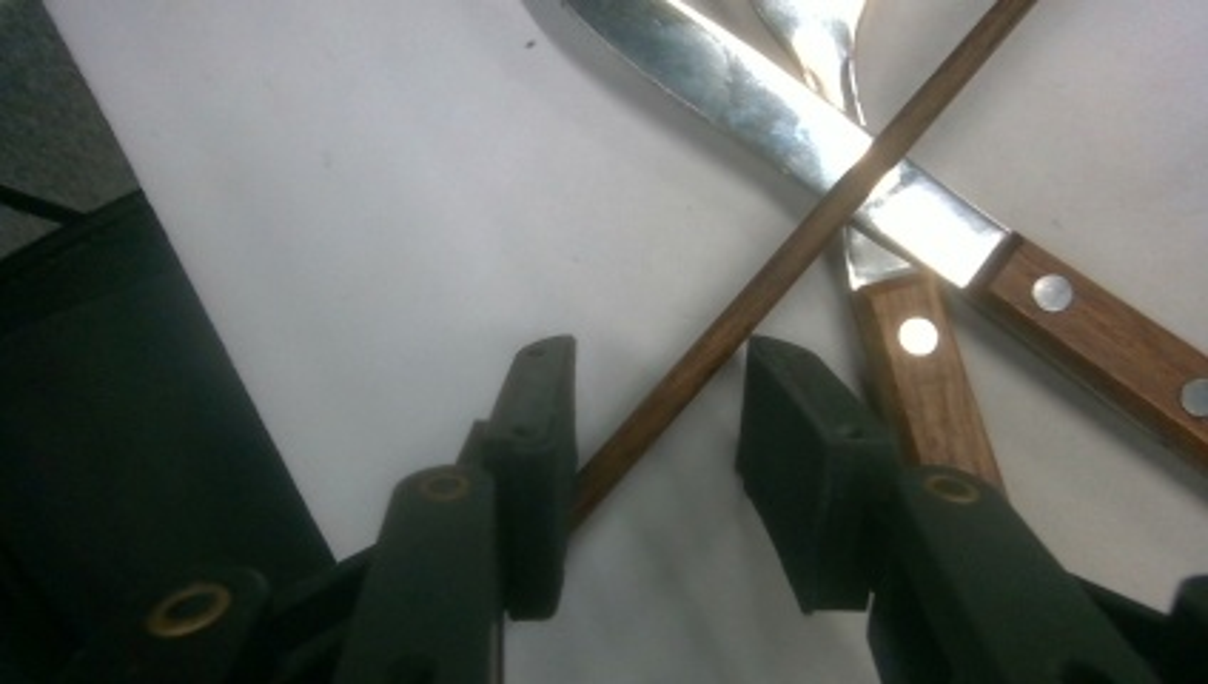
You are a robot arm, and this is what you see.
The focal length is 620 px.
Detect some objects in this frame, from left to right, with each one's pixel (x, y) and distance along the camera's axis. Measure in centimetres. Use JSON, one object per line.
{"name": "knife with wooden handle", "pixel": [921, 383], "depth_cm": 10.0}
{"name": "brown wooden stick", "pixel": [930, 101], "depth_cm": 11.1}
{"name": "knife with wooden handle", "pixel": [1109, 346], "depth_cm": 9.8}

